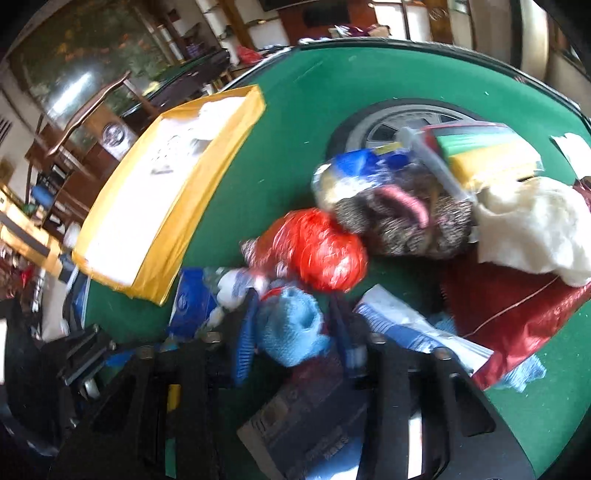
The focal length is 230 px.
When you look at this photo, can you tell me which of the two, the spot at pixel (402, 207) or the spot at pixel (174, 366), is positioned farther away from the camera that took it?

The spot at pixel (402, 207)

Depth reading at the spot at pixel (290, 84)?

13.1 inches

Report the depth value at the spot at pixel (295, 264).

4.8 inches

Determine the distance from the spot at pixel (361, 167) to the spot at pixel (295, 264).

3.0 inches

Depth estimate for the spot at pixel (419, 126), please.

7.4 inches

Does the spot at pixel (361, 167) appear deeper in the image than the spot at pixel (488, 229)?

Yes

